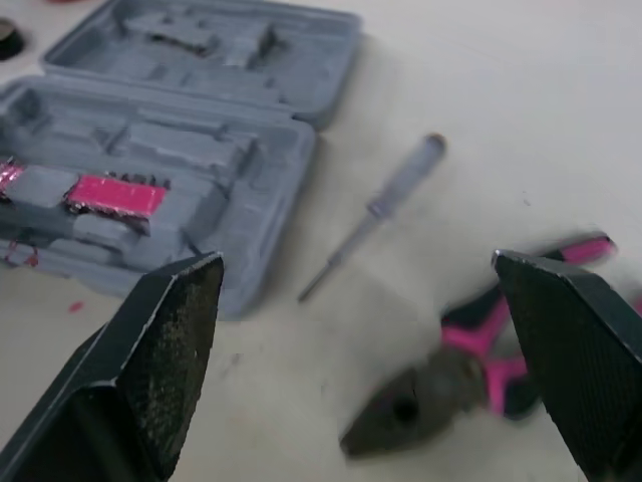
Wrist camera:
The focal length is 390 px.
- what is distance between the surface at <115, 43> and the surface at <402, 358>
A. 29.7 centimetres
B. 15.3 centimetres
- A
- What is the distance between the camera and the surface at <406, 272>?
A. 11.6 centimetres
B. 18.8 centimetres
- B
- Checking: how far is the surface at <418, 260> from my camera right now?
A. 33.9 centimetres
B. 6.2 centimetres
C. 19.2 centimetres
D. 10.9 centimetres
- C
